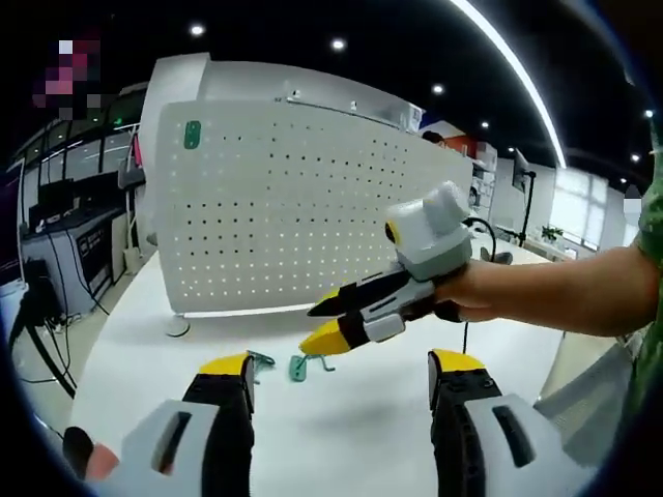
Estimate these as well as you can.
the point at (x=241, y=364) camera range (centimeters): 9.1
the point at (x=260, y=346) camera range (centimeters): 30.7
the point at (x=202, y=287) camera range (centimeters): 32.4
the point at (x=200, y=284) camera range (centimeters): 32.1
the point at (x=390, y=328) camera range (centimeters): 17.9
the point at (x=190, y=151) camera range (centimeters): 24.5
